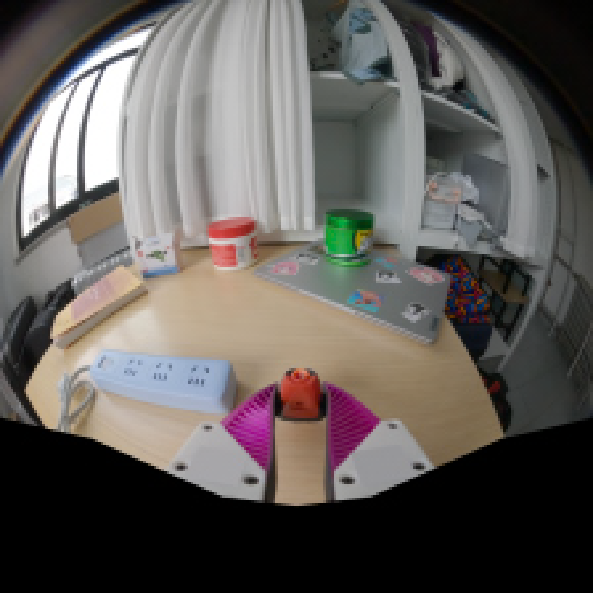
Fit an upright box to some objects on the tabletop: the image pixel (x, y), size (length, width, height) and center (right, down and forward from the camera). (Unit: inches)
light blue power strip: [170, 382], [7.8, 1.8, 1.3], [-6.1, 3.6, 7.7] in

